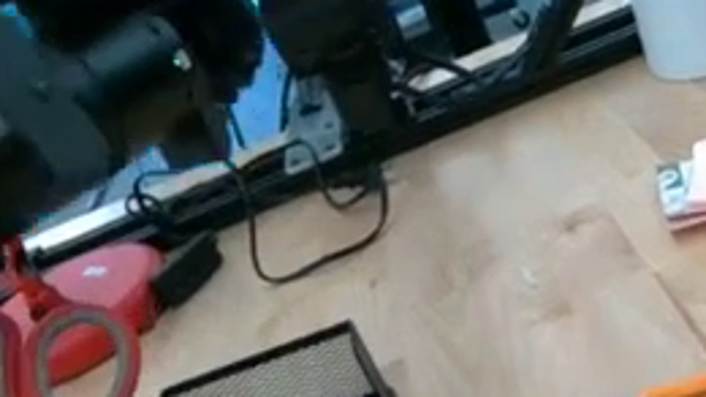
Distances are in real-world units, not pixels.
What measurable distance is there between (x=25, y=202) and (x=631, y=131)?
423 mm

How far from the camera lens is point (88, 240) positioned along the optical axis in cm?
79.9

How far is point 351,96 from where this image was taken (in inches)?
28.60

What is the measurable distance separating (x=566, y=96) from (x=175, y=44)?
1.280 ft

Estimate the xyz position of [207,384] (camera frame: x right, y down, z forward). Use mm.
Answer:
(-69, 92, 448)

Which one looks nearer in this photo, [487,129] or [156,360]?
[156,360]

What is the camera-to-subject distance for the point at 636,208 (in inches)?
19.63

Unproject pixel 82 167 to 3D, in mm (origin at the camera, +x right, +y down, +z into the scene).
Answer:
(-71, -8, 258)

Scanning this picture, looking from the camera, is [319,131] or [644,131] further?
[319,131]

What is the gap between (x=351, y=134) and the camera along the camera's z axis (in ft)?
2.417

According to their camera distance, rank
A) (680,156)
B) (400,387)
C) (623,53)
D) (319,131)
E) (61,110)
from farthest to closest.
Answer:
(319,131) → (623,53) → (680,156) → (400,387) → (61,110)

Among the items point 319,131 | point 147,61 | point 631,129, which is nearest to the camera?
point 147,61

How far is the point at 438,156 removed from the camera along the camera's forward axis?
69.0 centimetres

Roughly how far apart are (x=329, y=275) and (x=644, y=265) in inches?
8.82

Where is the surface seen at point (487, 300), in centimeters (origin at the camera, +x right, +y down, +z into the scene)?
(7.6, 5.7, 48.5)

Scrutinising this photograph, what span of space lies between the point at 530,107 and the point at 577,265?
246 mm

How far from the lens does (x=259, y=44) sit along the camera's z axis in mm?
429

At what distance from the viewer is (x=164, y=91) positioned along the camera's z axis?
363 millimetres

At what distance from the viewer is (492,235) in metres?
0.547

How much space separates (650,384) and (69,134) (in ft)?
0.827

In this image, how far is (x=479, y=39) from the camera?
1.124 metres

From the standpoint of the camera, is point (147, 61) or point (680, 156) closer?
point (147, 61)

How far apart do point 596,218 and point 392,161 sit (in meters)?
0.241
